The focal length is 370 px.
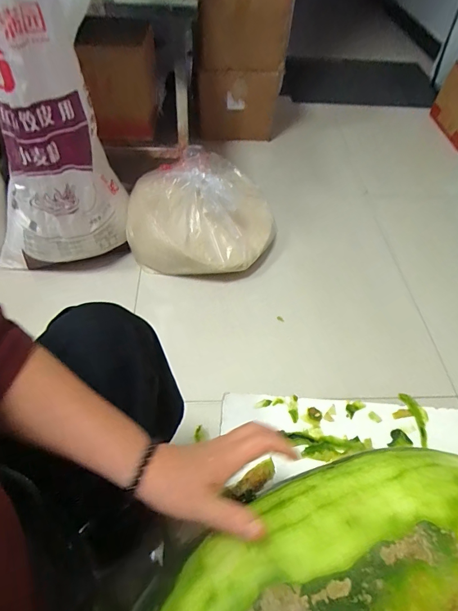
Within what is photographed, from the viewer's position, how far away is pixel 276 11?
1177mm

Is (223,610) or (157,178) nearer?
(223,610)

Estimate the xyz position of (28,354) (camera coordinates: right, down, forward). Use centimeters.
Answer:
(-18.7, 4.6, 34.4)

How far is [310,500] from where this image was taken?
349 mm

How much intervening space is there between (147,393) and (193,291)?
63.0 centimetres

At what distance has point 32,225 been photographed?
0.951 m

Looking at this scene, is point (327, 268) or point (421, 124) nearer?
point (327, 268)

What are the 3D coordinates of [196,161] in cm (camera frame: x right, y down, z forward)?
(-9.5, -41.5, 105.8)

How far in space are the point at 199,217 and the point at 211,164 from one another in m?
0.199

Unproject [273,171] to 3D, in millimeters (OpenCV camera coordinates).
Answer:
(170, -509, 1397)

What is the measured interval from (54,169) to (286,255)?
66.4 cm

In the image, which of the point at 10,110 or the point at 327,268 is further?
the point at 327,268

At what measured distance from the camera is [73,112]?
809 mm

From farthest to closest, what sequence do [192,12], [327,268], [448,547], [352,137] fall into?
[352,137] > [327,268] > [192,12] > [448,547]

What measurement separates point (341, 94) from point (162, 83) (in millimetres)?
876

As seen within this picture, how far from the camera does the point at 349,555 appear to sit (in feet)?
1.007

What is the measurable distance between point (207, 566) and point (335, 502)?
127 millimetres

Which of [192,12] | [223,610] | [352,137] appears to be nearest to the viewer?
[223,610]

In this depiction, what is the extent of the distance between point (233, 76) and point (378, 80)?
32.56 inches

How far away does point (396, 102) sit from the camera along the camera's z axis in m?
1.755

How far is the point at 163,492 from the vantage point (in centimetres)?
31.5

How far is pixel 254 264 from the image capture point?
42.50 inches

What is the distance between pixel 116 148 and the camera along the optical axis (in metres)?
1.183
